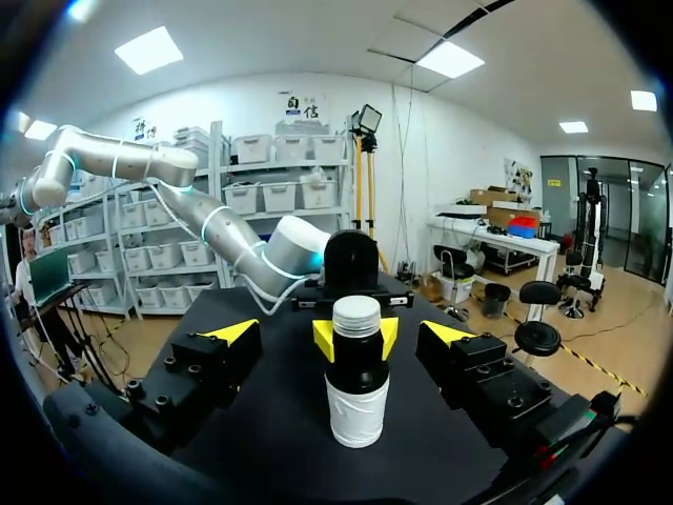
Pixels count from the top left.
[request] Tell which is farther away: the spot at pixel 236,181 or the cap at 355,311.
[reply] The spot at pixel 236,181
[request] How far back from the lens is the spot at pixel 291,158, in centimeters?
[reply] 173.7 centimeters
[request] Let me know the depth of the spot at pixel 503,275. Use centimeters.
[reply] 250.9 centimeters
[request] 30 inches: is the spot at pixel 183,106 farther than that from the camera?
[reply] Yes
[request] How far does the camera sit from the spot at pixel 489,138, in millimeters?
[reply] 2781 millimeters
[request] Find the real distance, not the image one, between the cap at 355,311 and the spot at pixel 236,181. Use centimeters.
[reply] 217.7 centimeters
